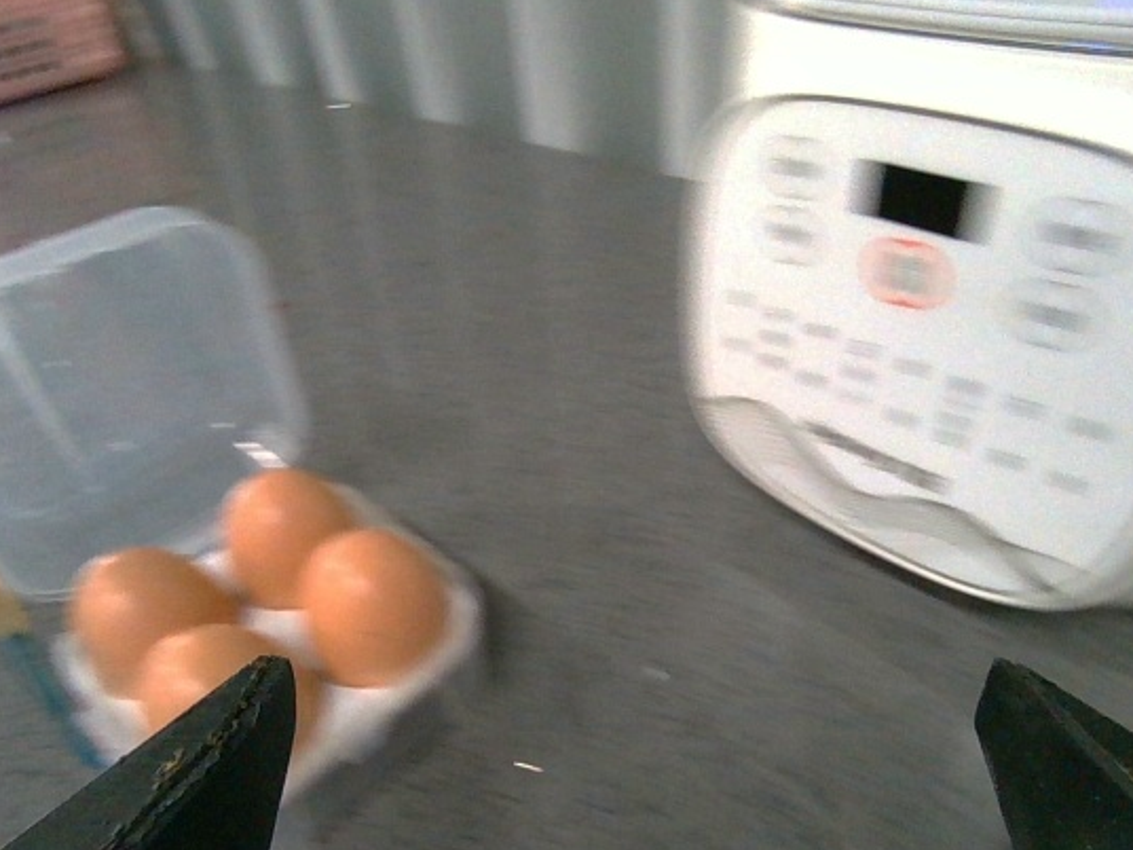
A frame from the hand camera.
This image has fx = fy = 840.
<question>Any idea how wide the egg seen at (373, 590) is? Reply in plain English.</question>
<answer>About 3.9 centimeters, judging by the image.</answer>
